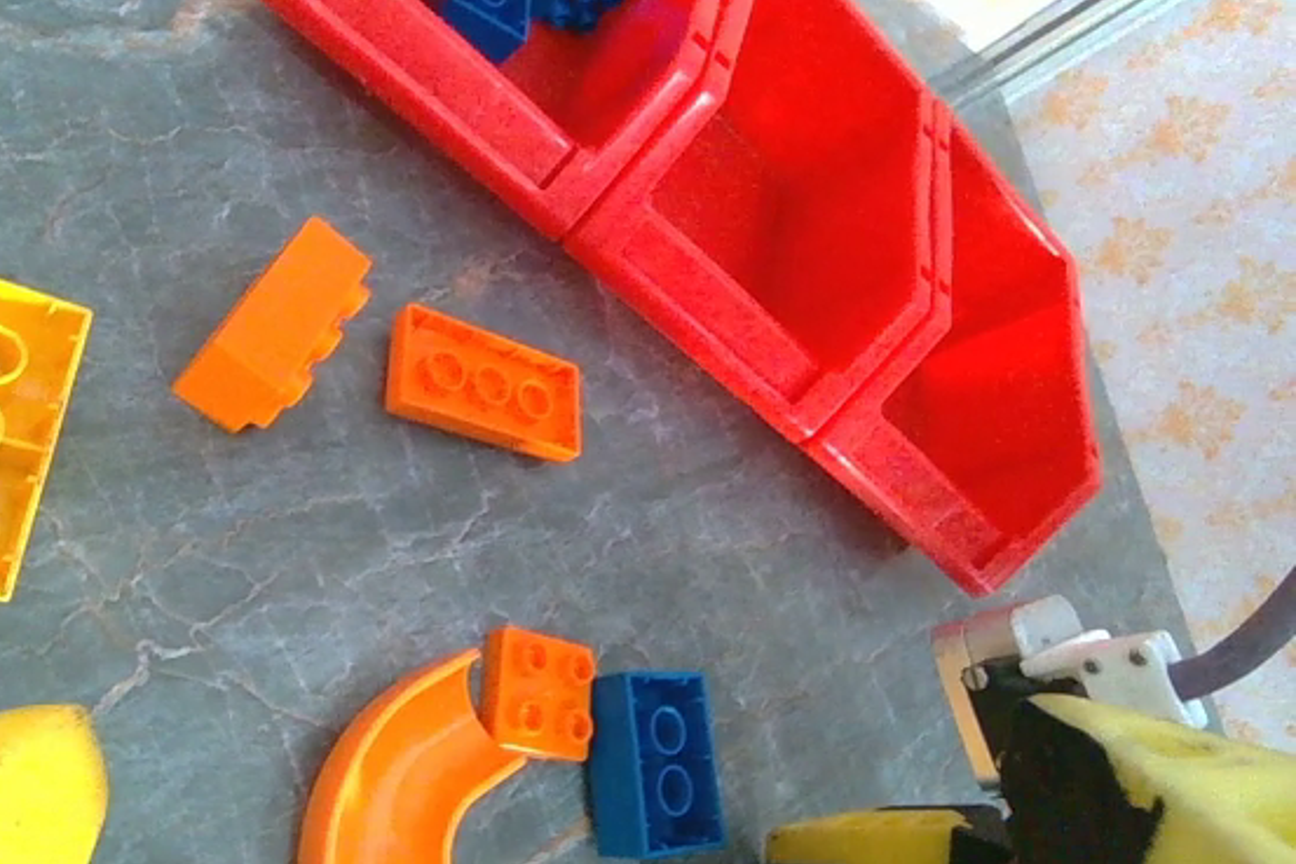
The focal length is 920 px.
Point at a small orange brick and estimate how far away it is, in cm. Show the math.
Location: (540, 691)
Edge pixels: (535, 757), (539, 633)
Span in pixels = √((539 − 535)² + (757 − 633)²) = 124 px
Physical span ≈ 3.3 cm
Depth = focal length × physical span / span in pixels = 920 × 3.3 / 124 = 24.5 cm
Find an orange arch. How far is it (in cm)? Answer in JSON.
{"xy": [383, 827], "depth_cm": 20.8}
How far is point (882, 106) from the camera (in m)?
0.406
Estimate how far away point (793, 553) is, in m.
0.360
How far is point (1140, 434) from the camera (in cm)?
67.0
